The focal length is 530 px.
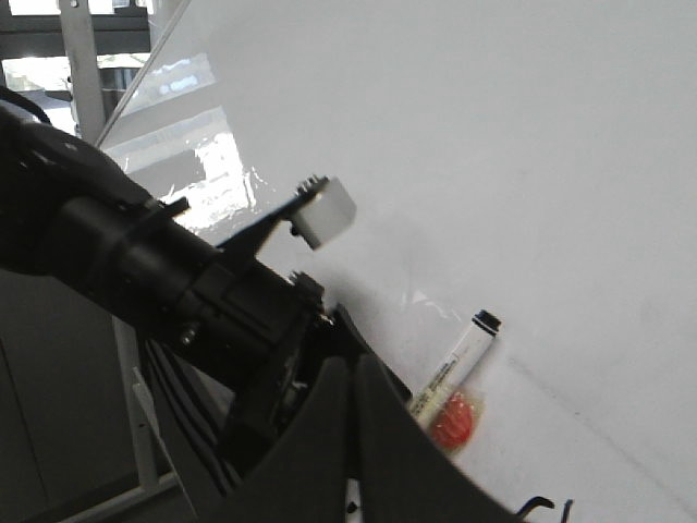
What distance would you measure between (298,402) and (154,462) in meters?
1.157

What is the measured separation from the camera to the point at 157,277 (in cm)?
25.7

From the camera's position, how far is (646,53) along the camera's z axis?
12.01 inches

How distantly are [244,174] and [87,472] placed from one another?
967mm

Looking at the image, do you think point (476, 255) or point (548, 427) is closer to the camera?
point (548, 427)

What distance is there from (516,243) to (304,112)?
0.873ft

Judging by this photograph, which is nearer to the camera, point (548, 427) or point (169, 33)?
point (548, 427)

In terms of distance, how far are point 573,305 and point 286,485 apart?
244mm

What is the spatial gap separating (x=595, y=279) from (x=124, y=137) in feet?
2.253

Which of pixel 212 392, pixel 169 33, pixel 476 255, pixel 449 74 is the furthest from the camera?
pixel 169 33

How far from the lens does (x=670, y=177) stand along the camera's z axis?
0.275 m

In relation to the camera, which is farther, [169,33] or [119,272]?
[169,33]

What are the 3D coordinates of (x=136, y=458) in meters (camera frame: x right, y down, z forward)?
(-0.486, 0.467, 1.208)

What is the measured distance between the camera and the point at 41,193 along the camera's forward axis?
254 mm

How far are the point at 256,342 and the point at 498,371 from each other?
0.444 ft

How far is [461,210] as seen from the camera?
13.80 inches

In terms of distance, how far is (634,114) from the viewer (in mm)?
298

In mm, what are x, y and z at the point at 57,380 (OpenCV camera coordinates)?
(-564, 249, 1027)

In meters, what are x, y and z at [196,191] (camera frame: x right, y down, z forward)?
(-0.171, -0.064, 0.584)

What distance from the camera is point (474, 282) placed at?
1.069 ft

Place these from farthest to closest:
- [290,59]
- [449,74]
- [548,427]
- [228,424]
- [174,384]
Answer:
1. [174,384]
2. [290,59]
3. [449,74]
4. [548,427]
5. [228,424]

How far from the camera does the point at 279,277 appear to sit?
11.43 inches

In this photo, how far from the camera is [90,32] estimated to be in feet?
2.470
